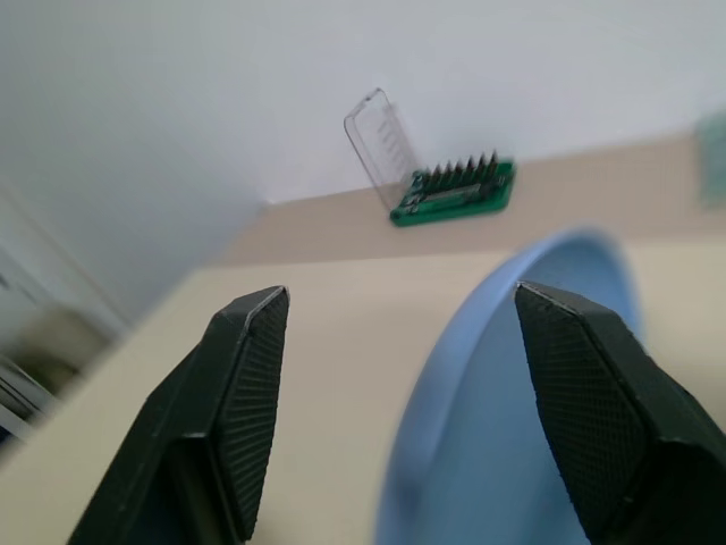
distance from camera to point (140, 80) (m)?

Close to 0.845 metres.

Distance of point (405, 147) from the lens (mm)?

Estimated at 732 millimetres.

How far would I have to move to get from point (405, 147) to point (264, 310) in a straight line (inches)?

That's roughly 27.1 inches.

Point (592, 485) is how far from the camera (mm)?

That's 69 millimetres.

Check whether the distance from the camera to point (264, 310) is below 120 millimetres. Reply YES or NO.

YES

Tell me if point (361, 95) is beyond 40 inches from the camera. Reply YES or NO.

NO

